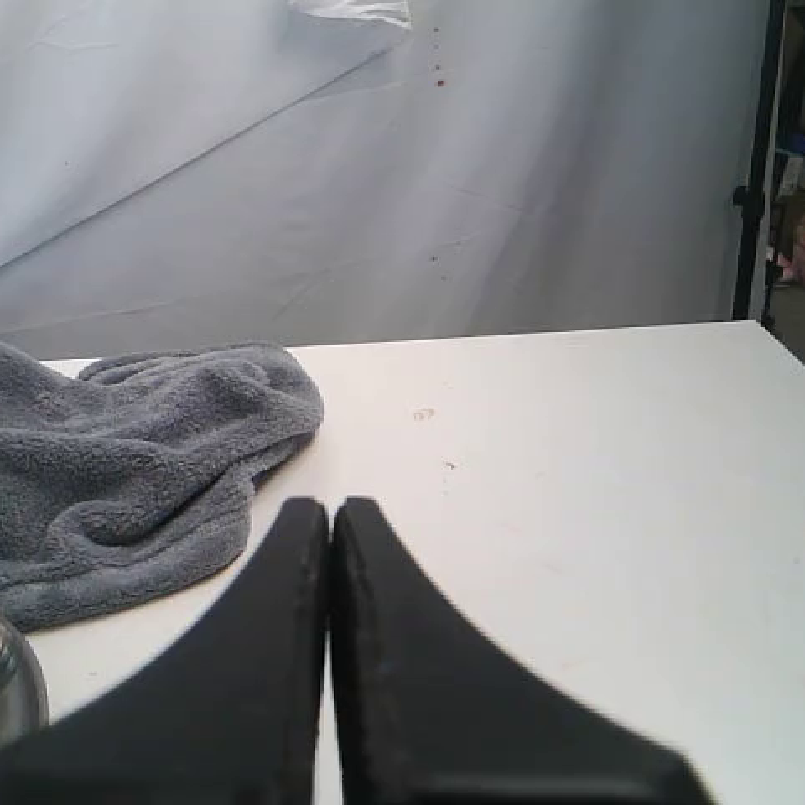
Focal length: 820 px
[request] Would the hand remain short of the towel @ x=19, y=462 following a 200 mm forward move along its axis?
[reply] Yes
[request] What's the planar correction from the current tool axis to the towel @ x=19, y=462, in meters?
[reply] left 0.165, down 0.136
